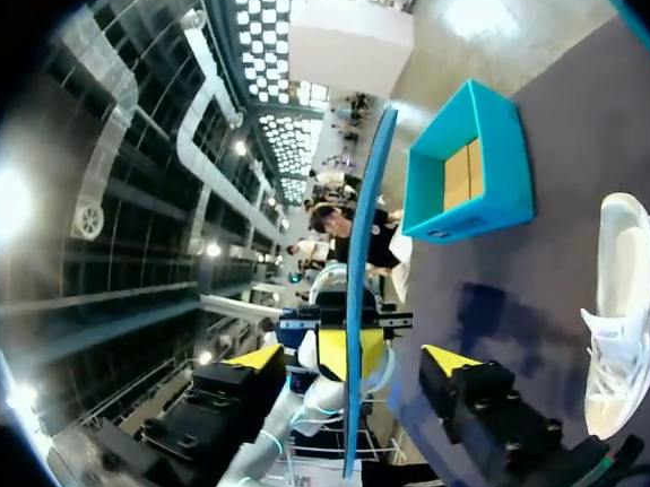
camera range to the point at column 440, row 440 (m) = 0.40
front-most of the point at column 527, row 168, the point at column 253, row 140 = point at column 527, row 168
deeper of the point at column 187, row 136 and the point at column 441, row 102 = point at column 187, row 136
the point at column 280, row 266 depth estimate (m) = 7.69
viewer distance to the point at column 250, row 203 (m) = 7.76
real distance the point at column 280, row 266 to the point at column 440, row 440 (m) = 7.49
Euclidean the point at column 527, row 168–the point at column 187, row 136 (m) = 6.00
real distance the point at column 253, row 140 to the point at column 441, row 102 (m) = 6.50
